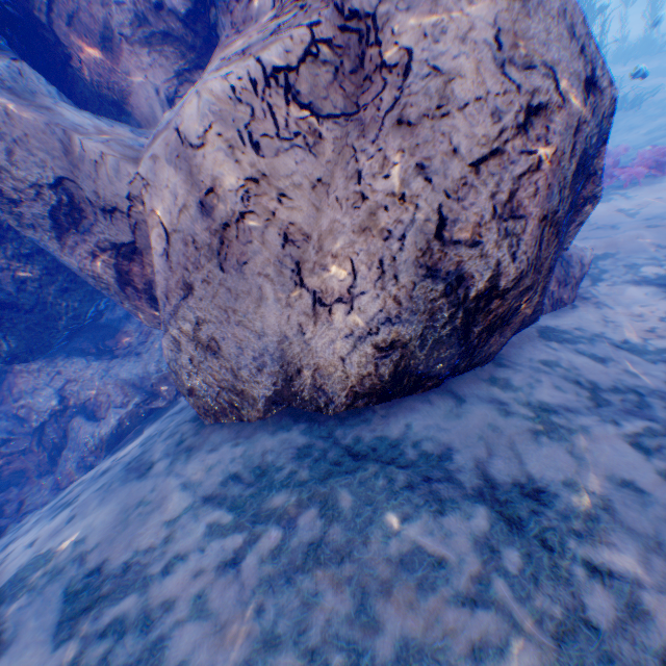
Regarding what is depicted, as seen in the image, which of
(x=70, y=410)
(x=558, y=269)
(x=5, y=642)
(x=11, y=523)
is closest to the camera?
(x=5, y=642)

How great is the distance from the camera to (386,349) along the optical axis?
253 cm

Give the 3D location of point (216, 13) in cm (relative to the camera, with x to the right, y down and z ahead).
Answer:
(-135, -372, 387)

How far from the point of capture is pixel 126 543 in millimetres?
2369

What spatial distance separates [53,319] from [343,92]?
5.48 m

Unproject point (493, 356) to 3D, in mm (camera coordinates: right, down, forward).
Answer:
(1550, 226, 3211)

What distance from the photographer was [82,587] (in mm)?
2186

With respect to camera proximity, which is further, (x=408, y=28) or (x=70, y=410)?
(x=70, y=410)

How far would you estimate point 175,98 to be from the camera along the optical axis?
447 centimetres

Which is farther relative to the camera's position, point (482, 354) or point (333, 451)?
point (482, 354)

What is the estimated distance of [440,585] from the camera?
1807mm

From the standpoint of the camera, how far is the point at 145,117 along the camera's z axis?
14.7 feet

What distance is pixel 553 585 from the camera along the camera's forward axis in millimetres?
1765

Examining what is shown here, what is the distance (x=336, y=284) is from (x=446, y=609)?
2.09 meters

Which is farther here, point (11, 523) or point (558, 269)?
point (11, 523)

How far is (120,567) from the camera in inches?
87.7

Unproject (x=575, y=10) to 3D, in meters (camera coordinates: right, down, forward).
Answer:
(1.76, -2.33, 2.41)

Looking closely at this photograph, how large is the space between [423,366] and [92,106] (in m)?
5.57

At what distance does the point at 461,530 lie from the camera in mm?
2021

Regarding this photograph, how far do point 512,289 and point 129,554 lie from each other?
3.29 metres

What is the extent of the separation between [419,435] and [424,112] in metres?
2.35

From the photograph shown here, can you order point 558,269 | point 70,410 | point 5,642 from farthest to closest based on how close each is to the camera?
point 70,410 > point 558,269 > point 5,642

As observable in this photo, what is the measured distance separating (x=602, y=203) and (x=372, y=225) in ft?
24.6
